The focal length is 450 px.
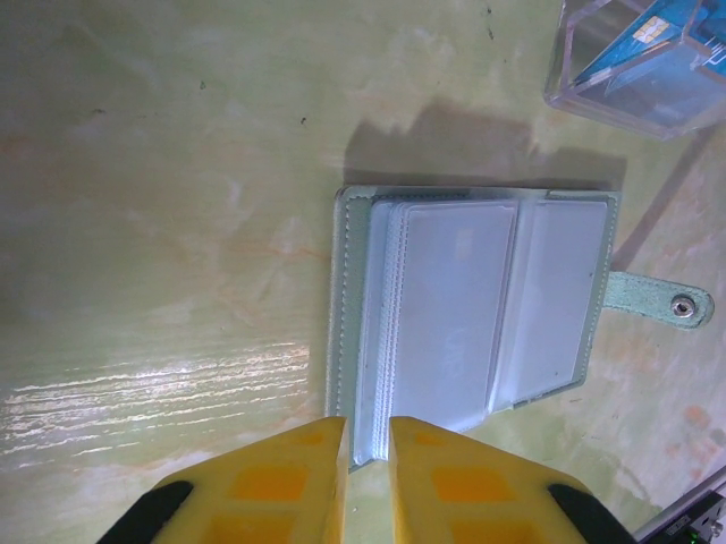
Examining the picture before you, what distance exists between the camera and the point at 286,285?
0.452ft

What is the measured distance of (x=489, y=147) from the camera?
169 millimetres

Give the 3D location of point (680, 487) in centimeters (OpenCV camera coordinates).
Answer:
(29.5, 20.1, 41.1)

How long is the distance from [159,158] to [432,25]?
0.094 metres

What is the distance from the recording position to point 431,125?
0.152 m

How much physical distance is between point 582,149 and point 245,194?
15.5cm

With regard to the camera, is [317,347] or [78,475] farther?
[317,347]

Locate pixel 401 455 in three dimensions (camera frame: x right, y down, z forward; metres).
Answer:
(0.006, 0.031, 0.074)

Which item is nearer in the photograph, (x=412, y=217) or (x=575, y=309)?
(x=412, y=217)

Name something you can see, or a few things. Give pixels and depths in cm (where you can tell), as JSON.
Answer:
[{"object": "card holder", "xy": [477, 305], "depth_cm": 17.2}, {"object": "clear tray", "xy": [635, 68]}]

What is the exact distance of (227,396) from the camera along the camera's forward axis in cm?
13.7

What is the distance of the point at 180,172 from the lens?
0.373 ft

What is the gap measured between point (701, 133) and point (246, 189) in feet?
0.892

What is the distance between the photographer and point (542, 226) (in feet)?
0.607

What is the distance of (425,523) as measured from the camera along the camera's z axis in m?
0.056

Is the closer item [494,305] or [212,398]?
[212,398]

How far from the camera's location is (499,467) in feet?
0.230

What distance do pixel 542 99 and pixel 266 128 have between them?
11.7 cm
